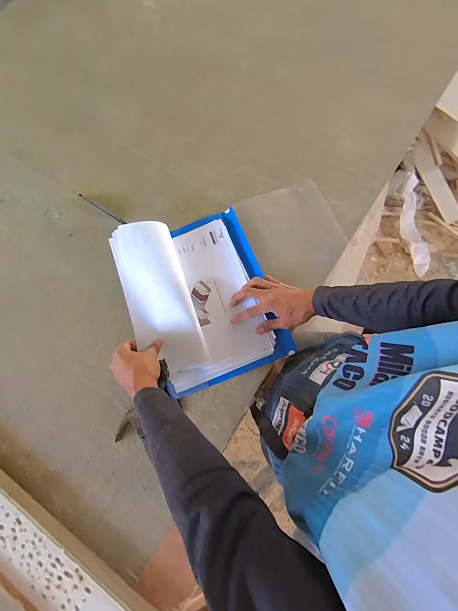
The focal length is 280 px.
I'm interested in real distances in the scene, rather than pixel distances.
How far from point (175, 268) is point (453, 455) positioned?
0.489 metres

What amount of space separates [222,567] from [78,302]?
523 millimetres

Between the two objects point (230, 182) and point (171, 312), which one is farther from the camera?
point (230, 182)

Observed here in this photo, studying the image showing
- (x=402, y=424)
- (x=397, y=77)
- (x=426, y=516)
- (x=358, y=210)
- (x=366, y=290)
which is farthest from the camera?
(x=397, y=77)

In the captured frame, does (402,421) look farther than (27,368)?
No

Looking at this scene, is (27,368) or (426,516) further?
(27,368)

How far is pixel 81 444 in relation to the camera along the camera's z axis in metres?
0.525

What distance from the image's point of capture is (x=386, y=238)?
139.2 cm

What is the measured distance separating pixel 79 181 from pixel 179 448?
2.137ft

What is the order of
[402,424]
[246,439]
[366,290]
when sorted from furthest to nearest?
[246,439] → [366,290] → [402,424]

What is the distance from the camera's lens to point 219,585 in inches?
9.24

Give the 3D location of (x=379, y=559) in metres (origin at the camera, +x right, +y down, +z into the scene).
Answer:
(0.110, 0.186, 0.209)

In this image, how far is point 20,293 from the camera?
0.588 m

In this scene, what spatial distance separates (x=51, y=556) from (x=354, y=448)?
21.05 inches

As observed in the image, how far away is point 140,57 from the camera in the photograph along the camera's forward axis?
78.0 cm

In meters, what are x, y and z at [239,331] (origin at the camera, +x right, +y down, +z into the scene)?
(0.020, 0.054, 0.583)

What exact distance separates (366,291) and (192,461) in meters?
0.364

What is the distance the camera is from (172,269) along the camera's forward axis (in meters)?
0.568

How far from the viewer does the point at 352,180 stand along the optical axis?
673 mm

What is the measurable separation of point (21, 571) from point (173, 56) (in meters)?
1.164

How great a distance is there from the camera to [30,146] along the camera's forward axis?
27.25 inches

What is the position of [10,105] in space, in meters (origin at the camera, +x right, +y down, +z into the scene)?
(-0.567, -0.518, 0.716)

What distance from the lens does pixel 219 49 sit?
0.750m
